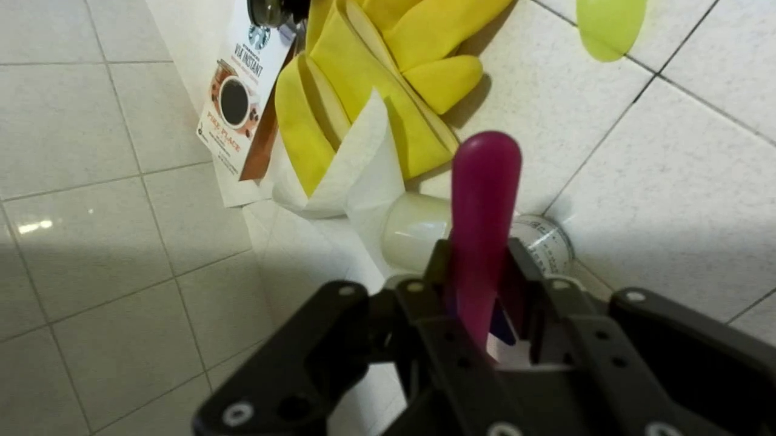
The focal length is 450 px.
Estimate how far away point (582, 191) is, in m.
0.26
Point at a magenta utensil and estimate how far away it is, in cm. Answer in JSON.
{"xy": [488, 159], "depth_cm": 13.1}
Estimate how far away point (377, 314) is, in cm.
11.5
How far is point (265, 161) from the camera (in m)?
0.45
